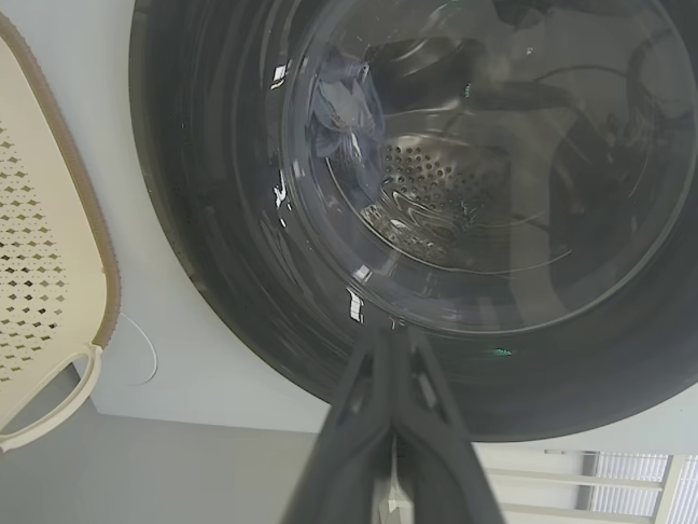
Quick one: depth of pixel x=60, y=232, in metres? 0.470 m
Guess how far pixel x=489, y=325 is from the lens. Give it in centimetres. 41.5 cm
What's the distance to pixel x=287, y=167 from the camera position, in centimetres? 40.1 cm
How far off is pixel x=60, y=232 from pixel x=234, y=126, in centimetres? 20.4 cm
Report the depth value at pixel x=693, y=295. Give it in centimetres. 34.4 cm
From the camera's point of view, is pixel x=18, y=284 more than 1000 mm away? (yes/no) no
